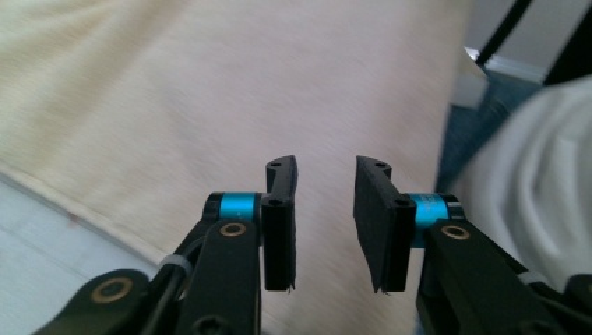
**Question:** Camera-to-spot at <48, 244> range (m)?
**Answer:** 0.163 m.

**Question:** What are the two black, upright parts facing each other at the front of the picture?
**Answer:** The gripper's fingers

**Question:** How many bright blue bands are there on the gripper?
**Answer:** There are two bright blue bands.

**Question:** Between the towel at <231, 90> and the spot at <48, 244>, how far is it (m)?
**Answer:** 0.145 m.

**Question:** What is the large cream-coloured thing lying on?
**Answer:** A pale, whitish flat surface

